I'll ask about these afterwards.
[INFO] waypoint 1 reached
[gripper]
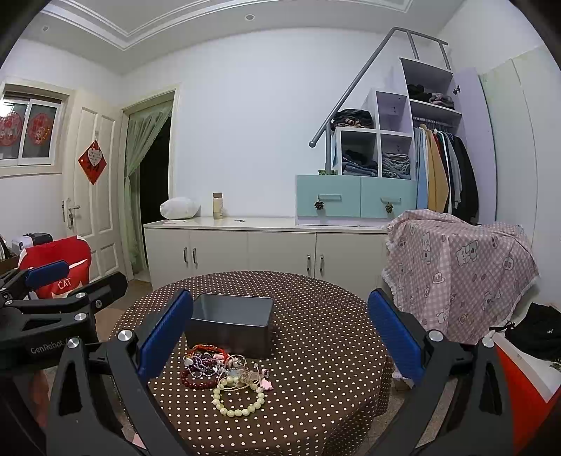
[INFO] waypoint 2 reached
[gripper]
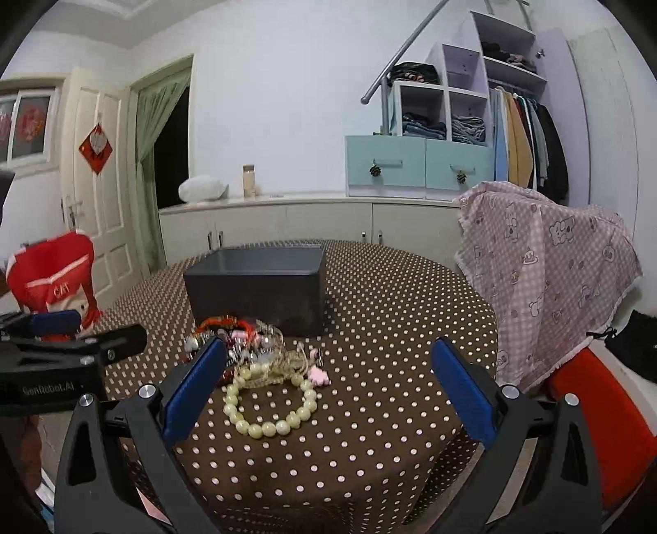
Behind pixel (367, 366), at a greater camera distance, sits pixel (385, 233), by 87 centimeters.
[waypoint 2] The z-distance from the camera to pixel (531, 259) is 56 centimeters.
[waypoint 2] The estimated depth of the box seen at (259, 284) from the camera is 23 centimeters.
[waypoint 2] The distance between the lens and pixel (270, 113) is 135 centimeters.
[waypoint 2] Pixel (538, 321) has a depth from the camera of 55 centimeters.
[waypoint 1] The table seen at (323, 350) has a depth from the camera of 31 centimeters.
